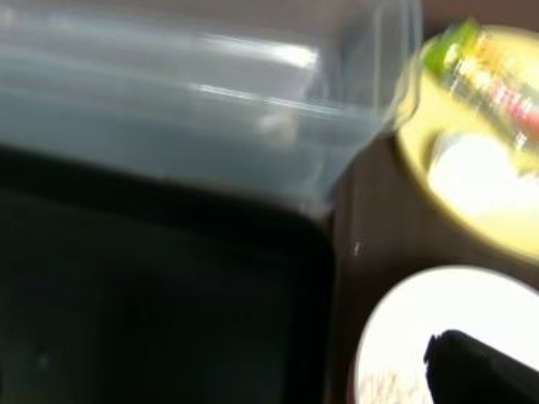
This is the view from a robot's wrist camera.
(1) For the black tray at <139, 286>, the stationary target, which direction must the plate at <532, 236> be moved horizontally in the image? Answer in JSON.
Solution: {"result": "left"}
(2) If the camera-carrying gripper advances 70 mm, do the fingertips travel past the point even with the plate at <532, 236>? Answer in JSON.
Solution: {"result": false}
